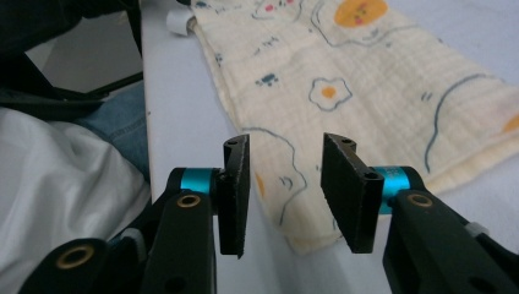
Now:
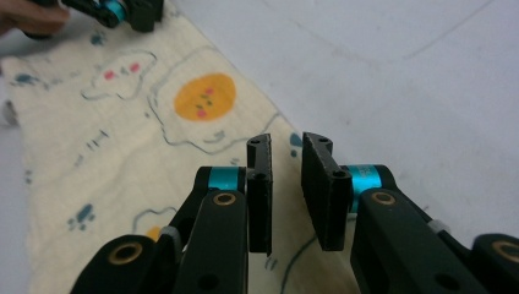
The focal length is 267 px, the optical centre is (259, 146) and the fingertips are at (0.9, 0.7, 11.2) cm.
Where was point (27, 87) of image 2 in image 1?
[205, 9]
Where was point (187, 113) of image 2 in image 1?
[347, 23]
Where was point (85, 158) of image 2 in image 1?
[261, 50]
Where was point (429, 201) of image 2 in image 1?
out of view
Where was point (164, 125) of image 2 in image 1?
[326, 35]
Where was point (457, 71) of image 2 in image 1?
out of view
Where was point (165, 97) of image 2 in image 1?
[325, 17]
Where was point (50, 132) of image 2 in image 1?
[228, 36]
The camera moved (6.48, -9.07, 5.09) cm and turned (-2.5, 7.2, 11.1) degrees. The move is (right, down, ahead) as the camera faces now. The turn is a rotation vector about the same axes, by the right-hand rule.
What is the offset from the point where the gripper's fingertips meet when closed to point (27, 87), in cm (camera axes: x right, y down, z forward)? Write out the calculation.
In image 1: (205, 9)
Lens distortion: small
Corrected for the turn = (205, 9) rotated by (2.5, -7.2, -11.1) degrees = (139, 5)
Disparity in x = 139 - 27 = 112 px
Pixels from centre = 139 - 259 = -120 px
Depth = (focal length * move right - pixels from centre * move ahead) / disparity = (267 * 6.48 - (-120) * 5.09) / 112 = (1730.16 - (-610.8)) / 112 = 2340.96 / 112 = 20.9 cm
Right of the camera ~ -18.3 cm
Down from the camera ~ -4.7 cm
Offset = (right, down, depth) - fingertips = (-18.3, -4.7, 20.9) - (0.9, 0.7, 11.2) = (-19.2, -5.4, 9.7) cm
Between the fingers? no
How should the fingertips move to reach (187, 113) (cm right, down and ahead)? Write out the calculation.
In image 1: (347, 23)
Lens distortion: small
Corrected for the turn = (347, 23) rotated by (2.5, -7.2, -11.1) degrees = (287, 1)
Disparity in y = 1 - 113 = -112 px
Pixels from centre = 1 - 146 = -145 px
Depth = (focal length * move down - pixels from centre * move ahead) / disparity = (267 * (-9.07) - (-145) * 5.09) / (-112) = (-2421.69 - (-738.05)) / (-112) = -1683.64 / (-112) = 15.0 cm
Right of the camera = (x - centre x) * depth / focal length = (187 - 259) * 15.0 / 267 = -4.0 cm
Down from the camera = (y - centre y) * depth / focal length = (113 - 146) * 15.0 / 267 = -1.9 cm
Offset = (right, down, depth) - fingertips = (-4.0, -1.9, 15.0) - (0.9, 0.7, 11.2) = (-4.9, -2.6, 3.8) cm
Between the fingers? no
